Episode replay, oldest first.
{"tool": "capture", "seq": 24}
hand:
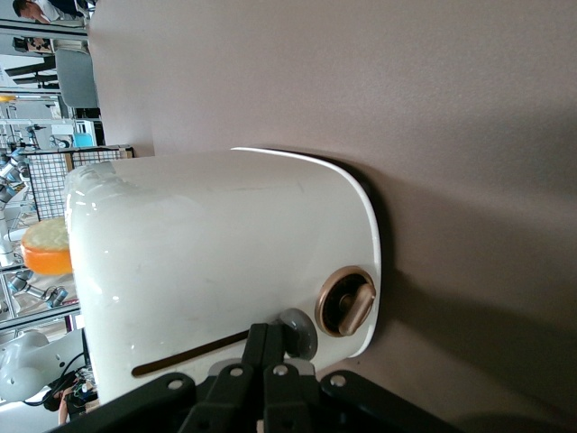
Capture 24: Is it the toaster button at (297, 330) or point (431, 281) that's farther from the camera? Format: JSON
{"estimate": "point (431, 281)"}
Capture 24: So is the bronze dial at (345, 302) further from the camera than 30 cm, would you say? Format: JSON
{"estimate": false}
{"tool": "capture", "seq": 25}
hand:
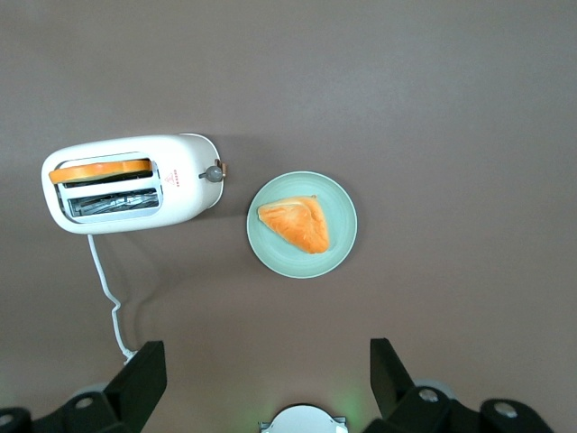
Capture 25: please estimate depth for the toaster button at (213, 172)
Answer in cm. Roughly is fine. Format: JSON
{"estimate_cm": 50}
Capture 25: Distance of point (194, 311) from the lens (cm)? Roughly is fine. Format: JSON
{"estimate_cm": 69}
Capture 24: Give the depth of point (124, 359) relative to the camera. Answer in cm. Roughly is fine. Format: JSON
{"estimate_cm": 13}
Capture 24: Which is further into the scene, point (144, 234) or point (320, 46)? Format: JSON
{"estimate": "point (320, 46)"}
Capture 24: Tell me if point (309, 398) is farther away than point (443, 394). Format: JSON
{"estimate": false}
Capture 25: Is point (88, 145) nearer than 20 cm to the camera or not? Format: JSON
{"estimate": false}
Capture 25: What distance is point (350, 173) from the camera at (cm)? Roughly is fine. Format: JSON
{"estimate_cm": 63}
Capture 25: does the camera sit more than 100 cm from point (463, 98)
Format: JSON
{"estimate": false}
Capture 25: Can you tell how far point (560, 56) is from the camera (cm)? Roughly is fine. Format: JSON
{"estimate_cm": 59}
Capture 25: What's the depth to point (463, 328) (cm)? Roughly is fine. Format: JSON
{"estimate_cm": 69}
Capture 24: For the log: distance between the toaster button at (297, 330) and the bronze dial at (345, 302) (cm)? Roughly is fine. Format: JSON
{"estimate_cm": 4}
